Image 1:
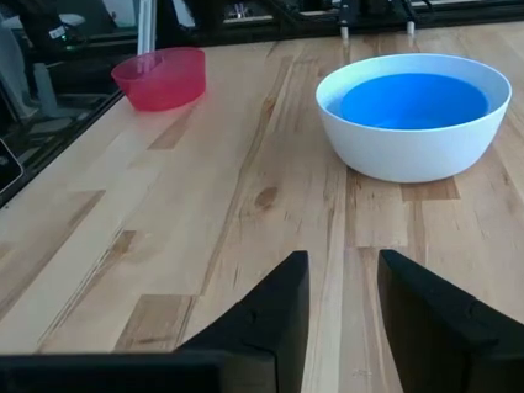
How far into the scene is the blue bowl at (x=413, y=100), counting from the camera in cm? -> 37.1
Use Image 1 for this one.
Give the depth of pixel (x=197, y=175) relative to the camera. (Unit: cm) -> 38.5
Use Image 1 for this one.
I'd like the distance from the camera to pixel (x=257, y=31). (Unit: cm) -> 69.8
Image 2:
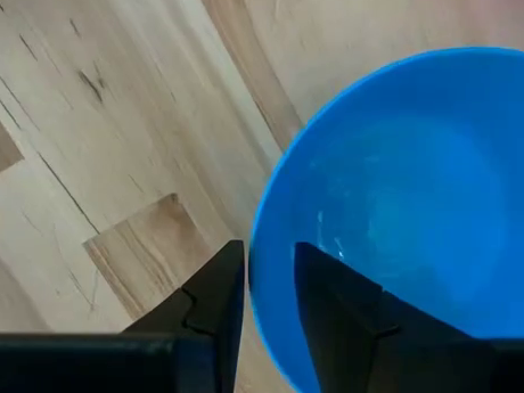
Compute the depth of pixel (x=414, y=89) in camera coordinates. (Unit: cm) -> 12.4
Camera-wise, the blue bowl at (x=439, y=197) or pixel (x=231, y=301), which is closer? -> pixel (x=231, y=301)
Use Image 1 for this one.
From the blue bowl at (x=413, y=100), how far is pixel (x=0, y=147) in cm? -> 40.1
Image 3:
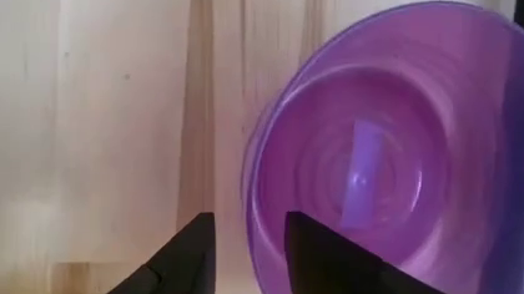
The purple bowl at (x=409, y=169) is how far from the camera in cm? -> 17.9
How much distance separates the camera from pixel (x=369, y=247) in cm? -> 17.5
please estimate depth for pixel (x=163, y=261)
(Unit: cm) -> 7.3
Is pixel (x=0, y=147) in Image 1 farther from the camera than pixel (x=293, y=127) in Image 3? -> yes
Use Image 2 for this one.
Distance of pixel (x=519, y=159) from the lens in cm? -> 13.6
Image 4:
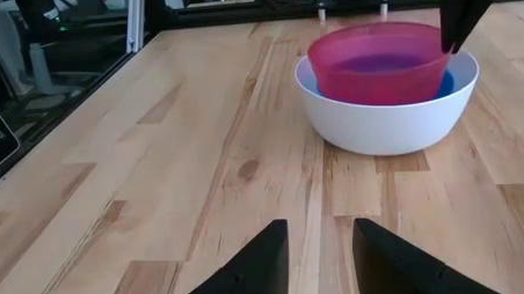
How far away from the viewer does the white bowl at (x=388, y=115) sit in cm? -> 28.2
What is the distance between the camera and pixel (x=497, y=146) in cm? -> 31.2
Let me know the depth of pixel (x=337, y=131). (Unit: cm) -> 31.5
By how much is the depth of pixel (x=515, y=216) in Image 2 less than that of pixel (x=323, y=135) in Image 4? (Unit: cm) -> 19.6
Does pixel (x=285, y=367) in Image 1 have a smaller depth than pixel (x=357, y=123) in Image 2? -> yes
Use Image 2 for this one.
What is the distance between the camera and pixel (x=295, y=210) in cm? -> 14.4
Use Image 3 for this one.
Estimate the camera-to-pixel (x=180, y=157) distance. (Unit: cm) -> 14.8
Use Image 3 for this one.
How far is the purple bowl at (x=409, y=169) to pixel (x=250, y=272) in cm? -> 8.0
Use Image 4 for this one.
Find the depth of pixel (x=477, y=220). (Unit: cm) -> 24.8
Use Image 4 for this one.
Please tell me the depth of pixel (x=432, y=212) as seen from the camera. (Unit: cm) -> 26.1
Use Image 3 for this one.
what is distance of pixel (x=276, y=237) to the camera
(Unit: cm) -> 16.1
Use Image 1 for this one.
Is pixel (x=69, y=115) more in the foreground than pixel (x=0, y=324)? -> no
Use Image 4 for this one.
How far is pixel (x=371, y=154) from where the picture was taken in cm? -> 31.6
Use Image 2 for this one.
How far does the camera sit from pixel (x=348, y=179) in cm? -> 14.6
